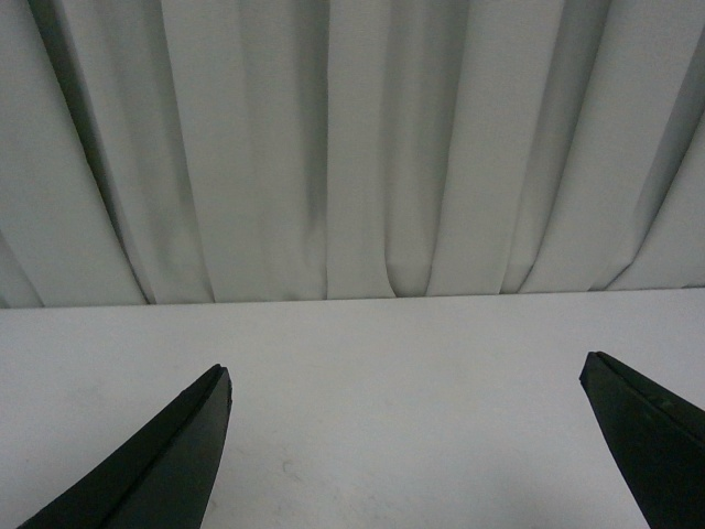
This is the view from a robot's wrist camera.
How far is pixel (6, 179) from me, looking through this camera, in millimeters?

around 451 millimeters

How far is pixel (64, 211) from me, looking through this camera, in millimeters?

around 477 millimeters

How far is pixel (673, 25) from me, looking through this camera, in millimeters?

around 368 millimeters

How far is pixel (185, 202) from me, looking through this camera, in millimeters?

around 489 millimeters

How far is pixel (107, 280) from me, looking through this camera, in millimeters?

around 542 millimeters

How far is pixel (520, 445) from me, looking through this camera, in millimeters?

around 387 millimeters

